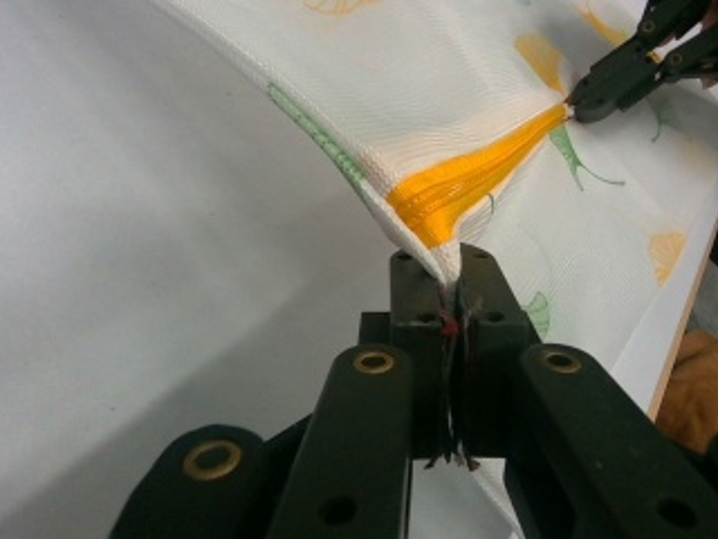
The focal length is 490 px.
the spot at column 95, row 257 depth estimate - 12.1 cm
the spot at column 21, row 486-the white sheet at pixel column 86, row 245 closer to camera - The spot at column 21, row 486
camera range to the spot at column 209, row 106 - 15.6 cm
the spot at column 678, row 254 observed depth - 23.6 cm
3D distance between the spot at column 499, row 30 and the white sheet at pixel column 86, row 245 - 23.8 cm
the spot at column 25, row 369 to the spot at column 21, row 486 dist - 2.3 cm
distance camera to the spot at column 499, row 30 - 26.4 cm
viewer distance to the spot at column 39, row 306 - 11.1 cm
